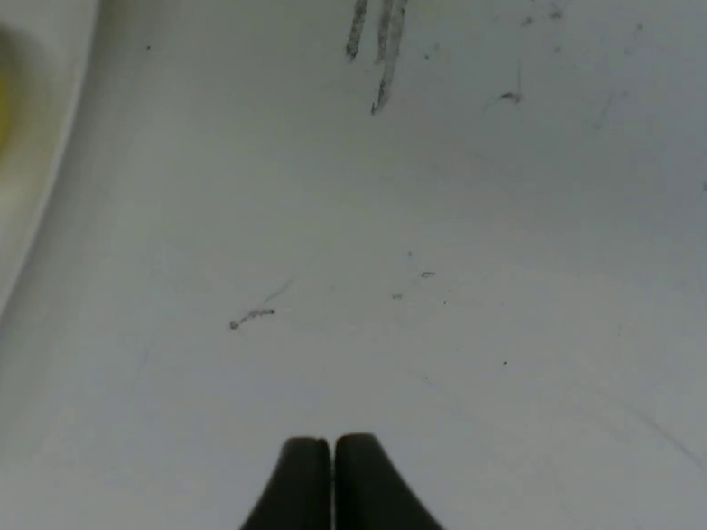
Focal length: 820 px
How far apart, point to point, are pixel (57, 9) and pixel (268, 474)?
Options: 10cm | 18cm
18cm
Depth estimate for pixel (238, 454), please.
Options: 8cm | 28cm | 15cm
28cm
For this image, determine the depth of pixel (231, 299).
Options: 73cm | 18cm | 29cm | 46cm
29cm
